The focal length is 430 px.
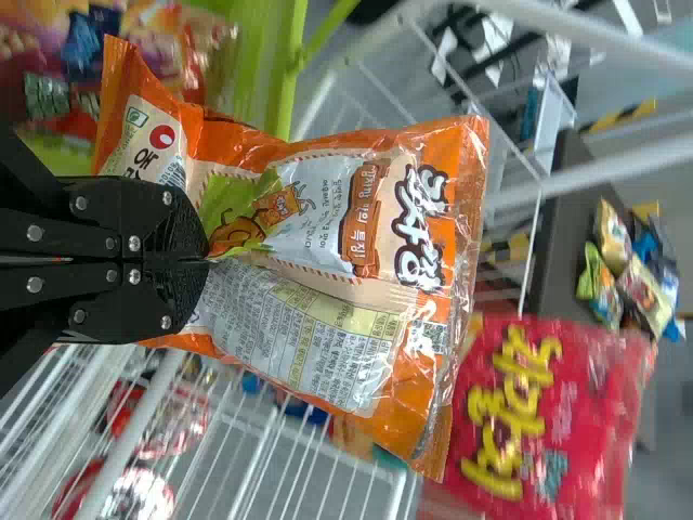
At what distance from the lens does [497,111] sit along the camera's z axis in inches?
100.00

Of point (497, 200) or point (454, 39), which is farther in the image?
point (454, 39)

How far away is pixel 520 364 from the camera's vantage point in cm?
31.9

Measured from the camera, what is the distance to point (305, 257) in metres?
0.167

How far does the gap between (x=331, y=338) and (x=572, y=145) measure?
1.376m

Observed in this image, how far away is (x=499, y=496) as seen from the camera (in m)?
0.286

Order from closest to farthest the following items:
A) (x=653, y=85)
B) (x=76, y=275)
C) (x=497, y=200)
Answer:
(x=76, y=275)
(x=497, y=200)
(x=653, y=85)

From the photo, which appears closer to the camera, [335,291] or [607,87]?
[335,291]

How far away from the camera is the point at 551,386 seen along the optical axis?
308 millimetres

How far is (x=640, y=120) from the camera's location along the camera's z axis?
6.128ft

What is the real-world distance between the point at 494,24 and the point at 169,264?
312.5 centimetres

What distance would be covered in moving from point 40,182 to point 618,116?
93.89 inches

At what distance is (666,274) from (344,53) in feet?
4.796

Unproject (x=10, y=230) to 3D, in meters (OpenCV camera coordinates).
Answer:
(-0.076, -0.006, 0.094)

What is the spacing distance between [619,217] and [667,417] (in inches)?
123.04

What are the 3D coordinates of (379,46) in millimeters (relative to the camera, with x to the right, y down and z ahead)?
(27, -201, 403)

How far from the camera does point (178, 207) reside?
15.6 cm

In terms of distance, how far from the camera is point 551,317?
1.042m

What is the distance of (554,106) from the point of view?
1937 millimetres

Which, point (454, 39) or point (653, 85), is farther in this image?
point (454, 39)

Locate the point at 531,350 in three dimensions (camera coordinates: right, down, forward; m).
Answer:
(0.138, 0.071, 0.326)

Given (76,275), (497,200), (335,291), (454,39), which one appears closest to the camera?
(76,275)

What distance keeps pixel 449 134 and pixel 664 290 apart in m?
1.512
